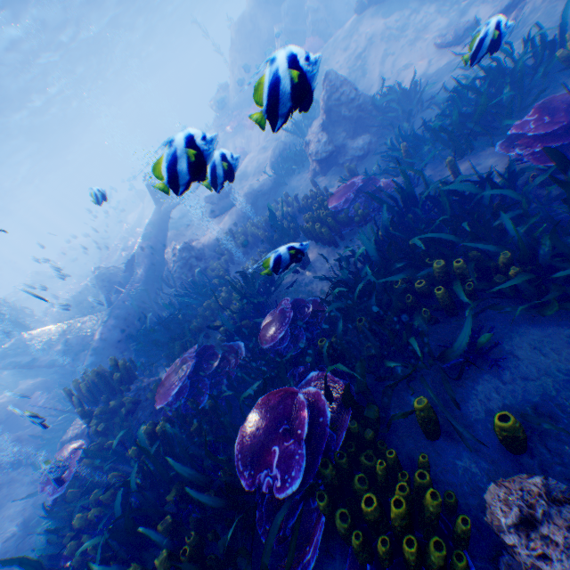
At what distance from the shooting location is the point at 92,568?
2922 millimetres

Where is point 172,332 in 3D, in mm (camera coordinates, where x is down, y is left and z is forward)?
(1302, 3078, 7785)

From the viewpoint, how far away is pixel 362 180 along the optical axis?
6676mm

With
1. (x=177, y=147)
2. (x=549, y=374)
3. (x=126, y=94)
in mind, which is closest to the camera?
(x=177, y=147)

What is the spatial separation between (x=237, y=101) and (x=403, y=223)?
20.8 meters

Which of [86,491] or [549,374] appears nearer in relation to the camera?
[549,374]

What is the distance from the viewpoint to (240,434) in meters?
3.06

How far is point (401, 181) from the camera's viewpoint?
675cm

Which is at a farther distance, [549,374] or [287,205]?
[287,205]

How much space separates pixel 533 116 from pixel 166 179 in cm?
520

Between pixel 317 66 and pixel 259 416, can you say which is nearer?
pixel 317 66

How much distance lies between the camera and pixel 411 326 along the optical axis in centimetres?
382

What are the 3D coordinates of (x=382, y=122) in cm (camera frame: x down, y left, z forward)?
(-500, -300, 877)

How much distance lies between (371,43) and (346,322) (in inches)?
502

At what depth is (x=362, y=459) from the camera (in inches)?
115

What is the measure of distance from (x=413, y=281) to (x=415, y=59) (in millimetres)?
10266

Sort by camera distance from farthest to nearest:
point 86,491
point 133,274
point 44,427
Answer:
point 133,274
point 44,427
point 86,491

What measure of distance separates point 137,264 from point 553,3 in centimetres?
1360

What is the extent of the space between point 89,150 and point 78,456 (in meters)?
74.1

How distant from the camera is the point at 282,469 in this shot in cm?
257

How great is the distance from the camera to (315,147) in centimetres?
862

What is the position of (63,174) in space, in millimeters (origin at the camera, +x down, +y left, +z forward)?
(-23076, 46060, 59312)

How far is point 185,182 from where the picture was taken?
2.54 m
